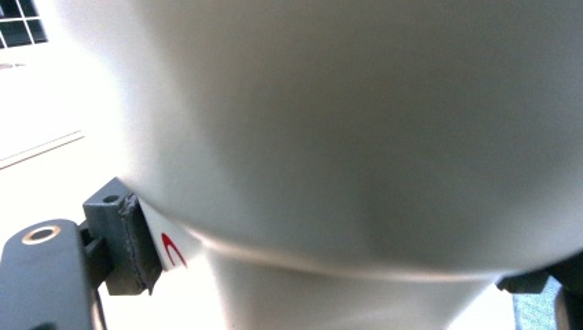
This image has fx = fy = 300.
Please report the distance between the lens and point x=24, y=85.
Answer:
about 27.1 cm
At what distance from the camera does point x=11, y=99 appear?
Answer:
about 24.7 cm
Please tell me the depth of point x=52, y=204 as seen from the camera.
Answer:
about 17.7 cm
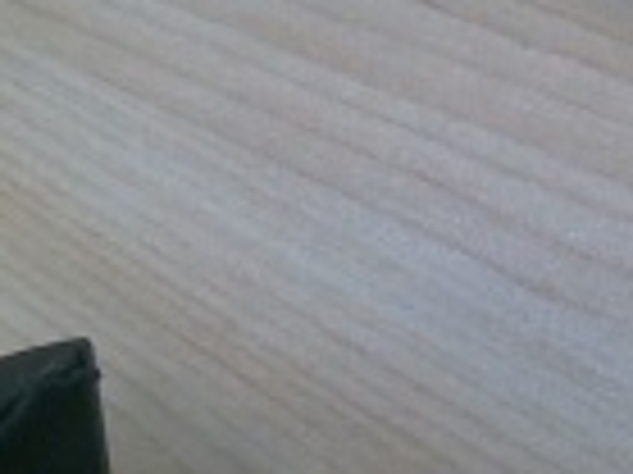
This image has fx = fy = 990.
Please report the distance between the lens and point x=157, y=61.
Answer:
about 13.6 cm
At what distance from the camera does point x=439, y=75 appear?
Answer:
about 12.8 cm
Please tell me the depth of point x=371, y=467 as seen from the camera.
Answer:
about 10.4 cm
